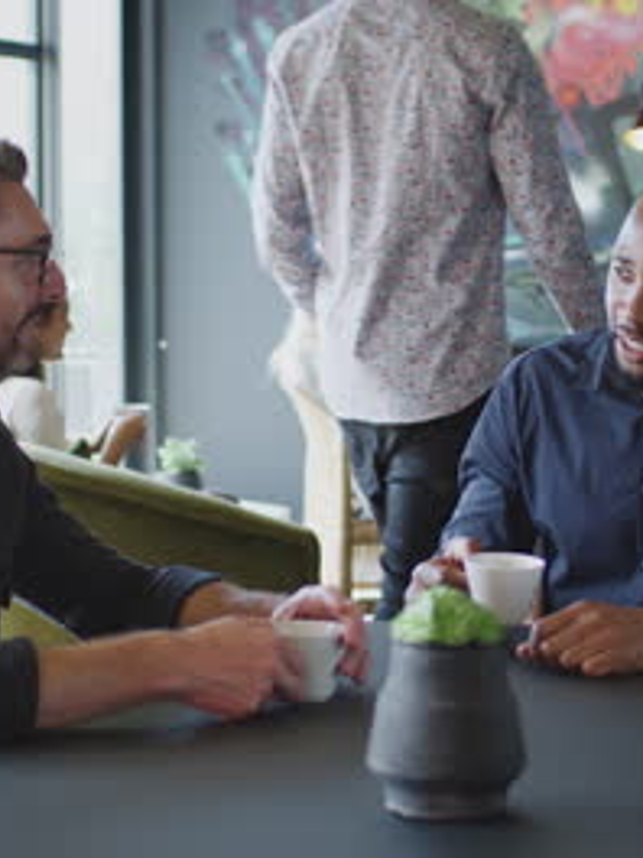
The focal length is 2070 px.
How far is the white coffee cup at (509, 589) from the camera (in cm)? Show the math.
Edges: (464, 567), (545, 567)
Physical size ~ 8.5 cm
Size in the image = 545 - 464 = 81 px
Depth = focal length * physical size / size in the image = 2070 * 8.5 / 81 = 217.2 cm
